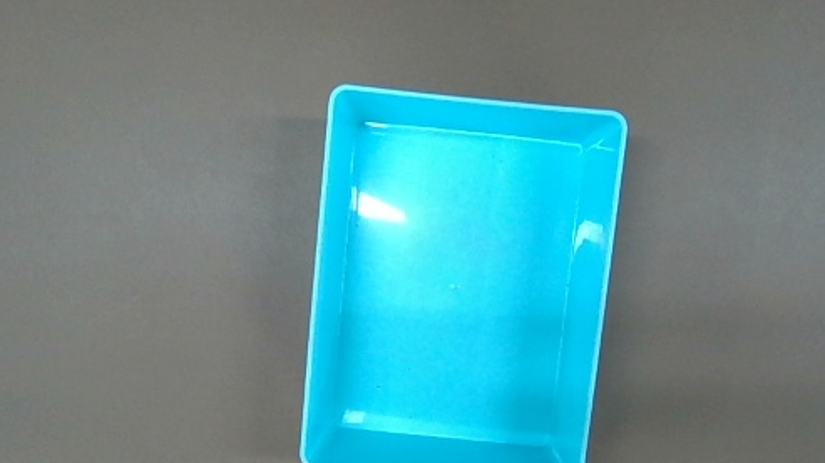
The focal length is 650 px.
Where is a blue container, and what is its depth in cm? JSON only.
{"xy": [467, 224], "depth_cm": 62.9}
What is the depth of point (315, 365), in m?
0.57
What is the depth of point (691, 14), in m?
0.61
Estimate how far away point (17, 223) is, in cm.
62.6
